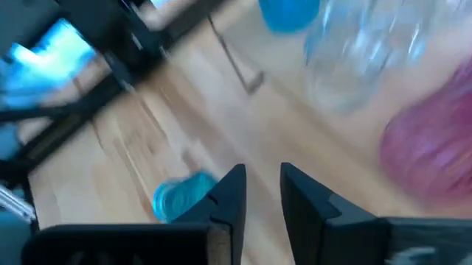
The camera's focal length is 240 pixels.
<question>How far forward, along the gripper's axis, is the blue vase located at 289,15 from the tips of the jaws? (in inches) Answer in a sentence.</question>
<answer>Measured along the approach axis, the fingertips are short of the blue vase located at 289,15 by 7 in.</answer>
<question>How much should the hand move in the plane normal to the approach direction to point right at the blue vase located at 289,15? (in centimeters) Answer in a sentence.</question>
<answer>The sideways and vertical offset from the gripper's axis to the blue vase located at 289,15 is 4 cm to the right and 8 cm up.</answer>
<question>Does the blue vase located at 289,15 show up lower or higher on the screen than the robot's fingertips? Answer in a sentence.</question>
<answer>The blue vase located at 289,15 is higher in the picture.</answer>
